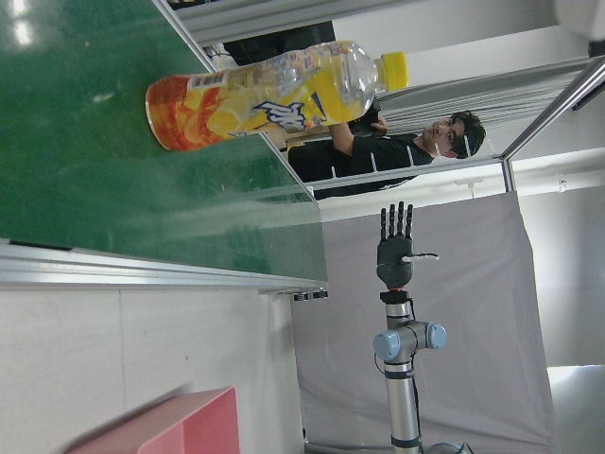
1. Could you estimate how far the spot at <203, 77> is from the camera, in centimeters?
I'd say 36.0 centimeters.
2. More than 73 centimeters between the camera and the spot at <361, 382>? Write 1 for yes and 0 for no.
1
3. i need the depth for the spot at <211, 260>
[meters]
It's 0.467 meters away.
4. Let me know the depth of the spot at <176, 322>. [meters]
About 0.807 meters from the camera.
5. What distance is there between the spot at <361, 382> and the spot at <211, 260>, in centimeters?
Best guess: 140.5 centimeters.
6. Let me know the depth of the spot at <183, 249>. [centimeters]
Around 40.4 centimeters.
